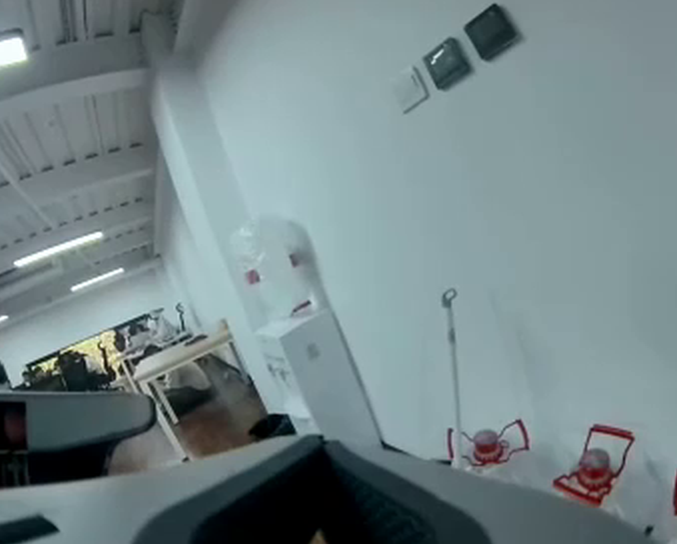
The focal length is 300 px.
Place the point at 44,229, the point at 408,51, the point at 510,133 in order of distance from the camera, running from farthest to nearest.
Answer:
the point at 44,229
the point at 408,51
the point at 510,133

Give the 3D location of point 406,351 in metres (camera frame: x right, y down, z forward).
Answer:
(0.242, 0.279, 1.035)

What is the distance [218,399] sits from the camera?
10.189 ft

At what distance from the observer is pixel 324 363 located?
126.7 cm

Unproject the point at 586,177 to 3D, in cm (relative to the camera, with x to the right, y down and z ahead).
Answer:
(46.7, -18.0, 46.9)

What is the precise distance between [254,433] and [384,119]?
1.658 metres

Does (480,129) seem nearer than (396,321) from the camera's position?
Yes

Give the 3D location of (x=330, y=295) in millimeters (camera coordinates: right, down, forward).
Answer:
(-34, 100, 1302)

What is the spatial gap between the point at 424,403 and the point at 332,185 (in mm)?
868

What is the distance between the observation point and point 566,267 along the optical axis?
0.552 metres

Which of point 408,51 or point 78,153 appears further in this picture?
point 78,153

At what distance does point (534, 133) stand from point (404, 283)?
1.821ft

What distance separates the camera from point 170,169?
6.095 ft

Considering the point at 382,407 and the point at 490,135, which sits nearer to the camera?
the point at 490,135

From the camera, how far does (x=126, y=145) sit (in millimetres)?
2840

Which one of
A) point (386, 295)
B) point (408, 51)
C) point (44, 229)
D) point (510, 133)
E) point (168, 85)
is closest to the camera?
point (510, 133)

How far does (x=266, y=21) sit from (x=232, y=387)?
3.485 m

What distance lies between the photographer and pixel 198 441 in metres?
2.271

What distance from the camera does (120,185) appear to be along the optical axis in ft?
11.786

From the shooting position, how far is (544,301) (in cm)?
61.1

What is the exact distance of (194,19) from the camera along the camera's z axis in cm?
132.3

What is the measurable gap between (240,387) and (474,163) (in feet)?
11.098

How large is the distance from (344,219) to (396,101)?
0.440 metres
